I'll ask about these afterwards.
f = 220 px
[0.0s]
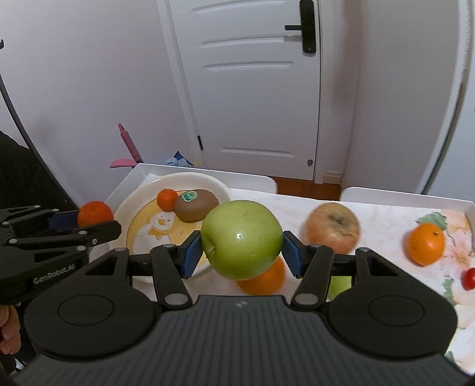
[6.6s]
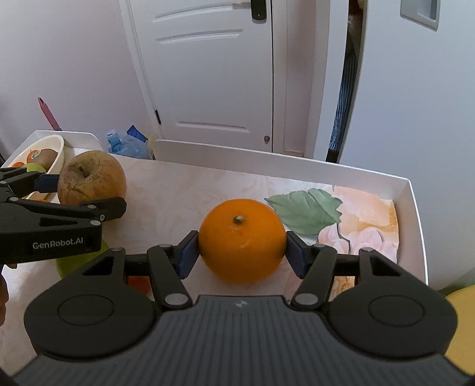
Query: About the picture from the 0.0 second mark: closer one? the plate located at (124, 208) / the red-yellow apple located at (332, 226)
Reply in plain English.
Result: Depth-wise, of the plate located at (124, 208) and the red-yellow apple located at (332, 226), the nearer is the red-yellow apple.
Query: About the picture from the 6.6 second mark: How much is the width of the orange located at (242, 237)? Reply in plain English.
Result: Width-wise, the orange located at (242, 237) comes in at 5 cm.
